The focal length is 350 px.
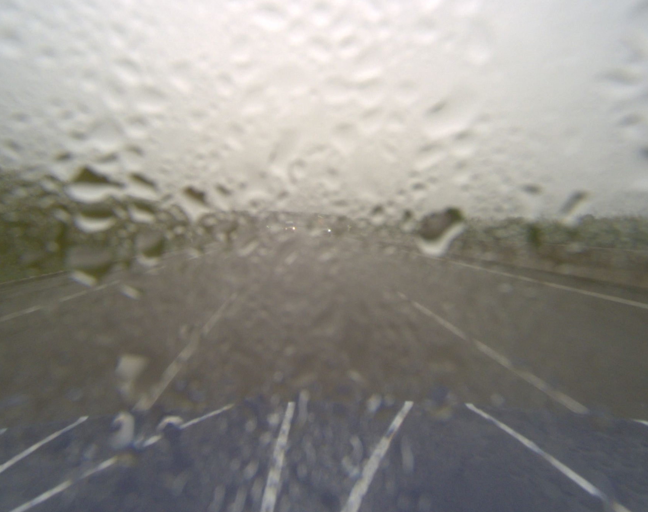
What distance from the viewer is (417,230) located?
73.2 feet

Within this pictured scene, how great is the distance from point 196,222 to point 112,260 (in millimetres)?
34936

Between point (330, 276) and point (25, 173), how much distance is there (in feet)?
129

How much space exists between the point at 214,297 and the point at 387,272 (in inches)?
237

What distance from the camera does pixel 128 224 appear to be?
2793cm

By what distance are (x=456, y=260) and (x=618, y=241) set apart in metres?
6.33

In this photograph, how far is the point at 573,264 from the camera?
377 inches

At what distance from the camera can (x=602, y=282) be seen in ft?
28.6

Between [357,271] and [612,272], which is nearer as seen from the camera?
[612,272]

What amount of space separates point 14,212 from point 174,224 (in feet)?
74.0

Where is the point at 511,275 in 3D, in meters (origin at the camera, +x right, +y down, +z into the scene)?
(5.56, 0.53, 11.13)

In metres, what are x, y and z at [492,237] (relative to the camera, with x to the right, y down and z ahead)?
(6.55, -0.81, 14.42)

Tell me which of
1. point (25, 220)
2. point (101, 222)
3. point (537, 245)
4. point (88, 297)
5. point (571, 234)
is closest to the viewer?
point (88, 297)

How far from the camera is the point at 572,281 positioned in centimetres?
943

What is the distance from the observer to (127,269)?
13792 millimetres

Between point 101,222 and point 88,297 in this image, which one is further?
point 101,222

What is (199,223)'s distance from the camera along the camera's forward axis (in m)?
51.1

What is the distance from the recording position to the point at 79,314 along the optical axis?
6.58m

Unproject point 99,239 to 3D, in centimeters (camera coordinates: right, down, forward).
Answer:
(-1392, -105, 2010)

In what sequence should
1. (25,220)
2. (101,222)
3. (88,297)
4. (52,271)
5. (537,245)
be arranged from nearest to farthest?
(88,297) < (537,245) < (52,271) < (25,220) < (101,222)

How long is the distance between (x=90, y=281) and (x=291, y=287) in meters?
6.73

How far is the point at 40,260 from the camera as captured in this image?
14.7m

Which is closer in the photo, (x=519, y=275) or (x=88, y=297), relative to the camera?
(x=88, y=297)
